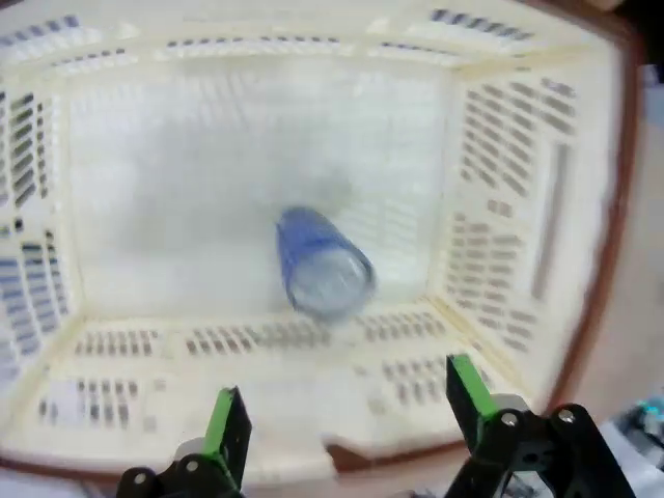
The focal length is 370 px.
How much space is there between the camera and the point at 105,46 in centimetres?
17.3

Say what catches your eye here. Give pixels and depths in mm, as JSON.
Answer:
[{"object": "slim blue can", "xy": [323, 265], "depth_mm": 207}]

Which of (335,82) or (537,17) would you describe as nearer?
(537,17)

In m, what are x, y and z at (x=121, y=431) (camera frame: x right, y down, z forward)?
(-0.136, 0.101, 0.192)

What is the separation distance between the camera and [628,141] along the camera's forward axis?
143mm

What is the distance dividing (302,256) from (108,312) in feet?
0.77

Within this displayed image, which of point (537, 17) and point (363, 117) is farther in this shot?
point (363, 117)

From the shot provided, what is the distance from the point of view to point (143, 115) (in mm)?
262

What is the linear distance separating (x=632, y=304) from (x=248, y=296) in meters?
0.61

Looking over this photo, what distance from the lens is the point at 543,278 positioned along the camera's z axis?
8.70 inches

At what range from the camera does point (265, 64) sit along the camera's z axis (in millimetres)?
268

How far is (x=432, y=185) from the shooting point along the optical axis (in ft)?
1.11

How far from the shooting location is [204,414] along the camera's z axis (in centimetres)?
21.9

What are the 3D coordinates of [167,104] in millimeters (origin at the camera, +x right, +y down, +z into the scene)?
(-140, -134, 263)

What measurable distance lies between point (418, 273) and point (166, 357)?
9.69 inches

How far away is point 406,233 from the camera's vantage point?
13.79 inches

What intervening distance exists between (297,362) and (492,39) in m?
0.26

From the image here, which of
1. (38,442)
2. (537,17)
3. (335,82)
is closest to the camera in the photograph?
(537,17)
